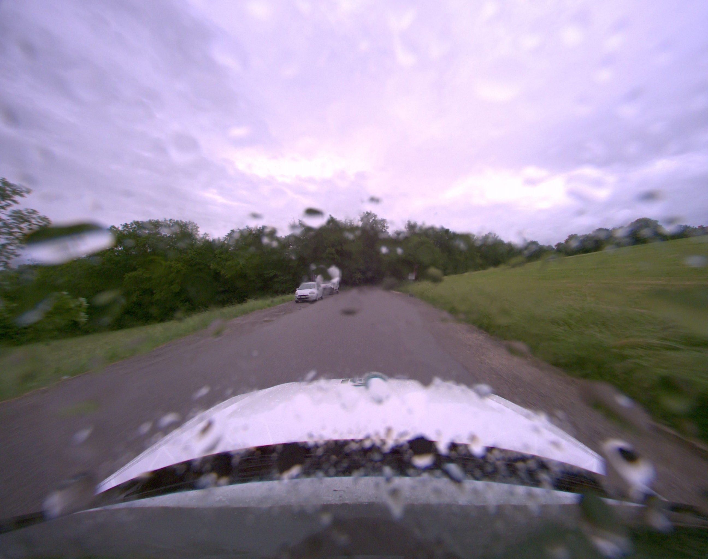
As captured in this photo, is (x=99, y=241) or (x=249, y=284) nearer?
(x=249, y=284)

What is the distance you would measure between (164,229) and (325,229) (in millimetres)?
37385

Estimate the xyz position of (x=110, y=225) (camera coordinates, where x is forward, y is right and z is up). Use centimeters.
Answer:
(6072, -5703, 1191)

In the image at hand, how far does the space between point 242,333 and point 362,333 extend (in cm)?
346

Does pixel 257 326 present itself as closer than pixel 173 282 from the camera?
Yes

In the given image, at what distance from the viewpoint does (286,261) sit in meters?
49.5

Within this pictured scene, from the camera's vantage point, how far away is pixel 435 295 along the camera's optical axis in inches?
700

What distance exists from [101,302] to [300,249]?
42268 mm

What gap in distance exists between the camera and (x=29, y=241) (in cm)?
770

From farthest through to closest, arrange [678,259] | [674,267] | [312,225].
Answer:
[312,225] → [678,259] → [674,267]

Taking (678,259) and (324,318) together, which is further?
(678,259)

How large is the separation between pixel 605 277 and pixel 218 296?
53210 mm

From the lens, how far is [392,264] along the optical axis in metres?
39.2

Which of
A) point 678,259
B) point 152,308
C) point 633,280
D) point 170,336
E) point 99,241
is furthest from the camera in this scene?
point 99,241

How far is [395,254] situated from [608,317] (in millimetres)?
34113

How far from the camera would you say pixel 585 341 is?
465 centimetres

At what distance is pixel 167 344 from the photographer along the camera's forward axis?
7099mm

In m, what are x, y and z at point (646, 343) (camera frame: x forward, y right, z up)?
(3.87, 4.20, -0.95)

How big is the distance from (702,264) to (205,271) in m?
58.6

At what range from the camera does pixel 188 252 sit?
55.1 m

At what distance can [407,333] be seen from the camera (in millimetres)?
7101

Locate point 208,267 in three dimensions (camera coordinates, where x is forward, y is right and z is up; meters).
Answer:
(50.36, -28.68, 1.87)

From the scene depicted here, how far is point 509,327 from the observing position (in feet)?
23.9
